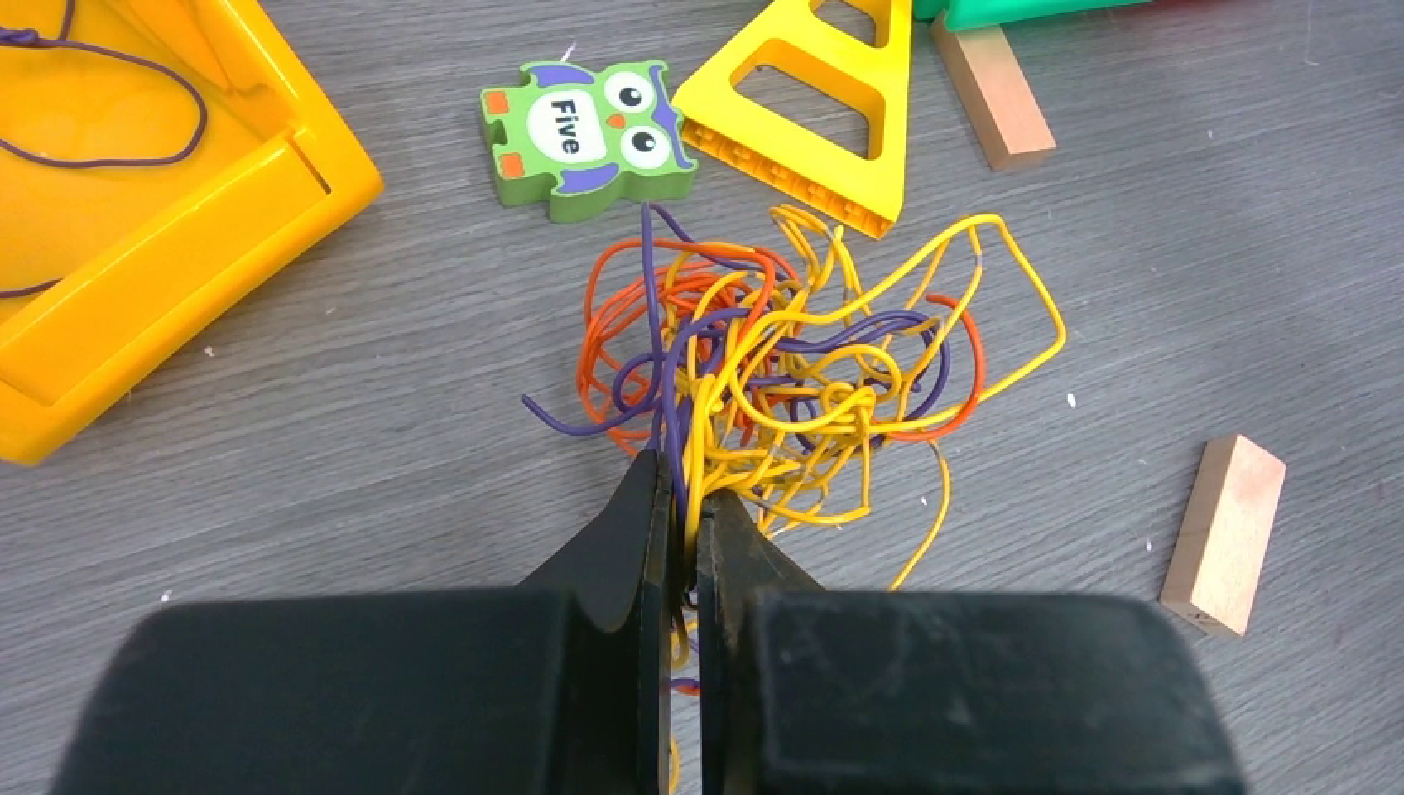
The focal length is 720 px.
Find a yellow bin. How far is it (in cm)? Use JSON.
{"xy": [158, 239], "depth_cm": 18.3}
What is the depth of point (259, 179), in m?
0.194
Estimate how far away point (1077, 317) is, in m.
0.295
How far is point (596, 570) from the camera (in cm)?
8.8
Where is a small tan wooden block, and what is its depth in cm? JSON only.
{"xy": [1221, 547], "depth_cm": 26.3}
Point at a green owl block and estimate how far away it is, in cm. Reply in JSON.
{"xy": [581, 128], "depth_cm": 24.8}
